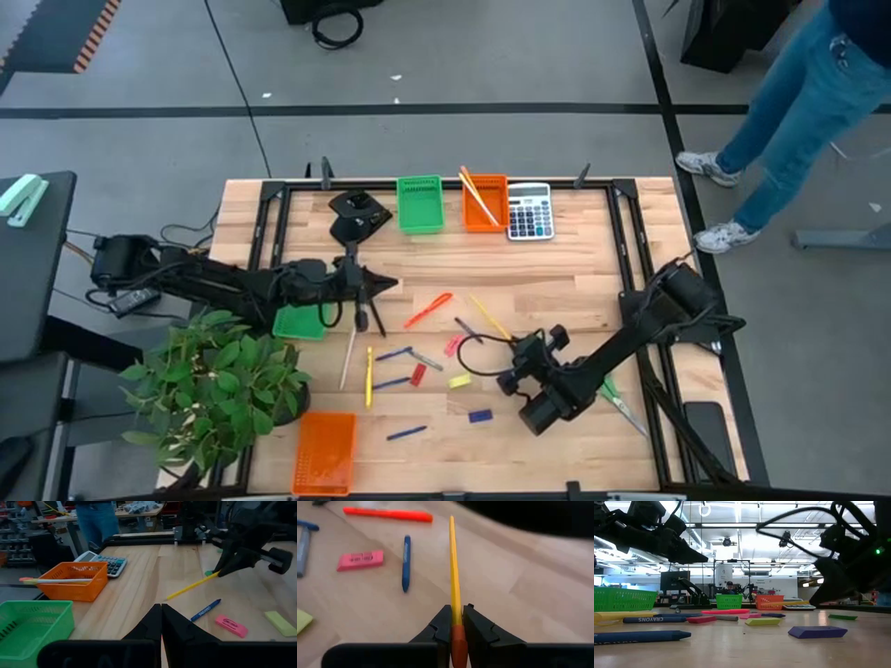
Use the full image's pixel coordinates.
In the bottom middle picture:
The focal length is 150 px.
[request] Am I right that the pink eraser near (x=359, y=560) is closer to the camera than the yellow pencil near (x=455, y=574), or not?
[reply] no
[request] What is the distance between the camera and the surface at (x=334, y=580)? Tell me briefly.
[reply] About 156 millimeters.
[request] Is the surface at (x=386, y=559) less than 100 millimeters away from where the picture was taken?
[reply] no
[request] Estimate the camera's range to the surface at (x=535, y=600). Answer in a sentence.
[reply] The surface at (x=535, y=600) sits about 158 millimeters away.
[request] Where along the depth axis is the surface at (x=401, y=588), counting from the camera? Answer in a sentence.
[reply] The camera is 156 millimeters from the surface at (x=401, y=588).
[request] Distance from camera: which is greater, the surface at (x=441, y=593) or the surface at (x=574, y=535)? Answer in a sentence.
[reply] The surface at (x=574, y=535) sits farther back.
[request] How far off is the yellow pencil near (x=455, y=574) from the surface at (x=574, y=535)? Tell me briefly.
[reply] Approximately 239 millimeters.
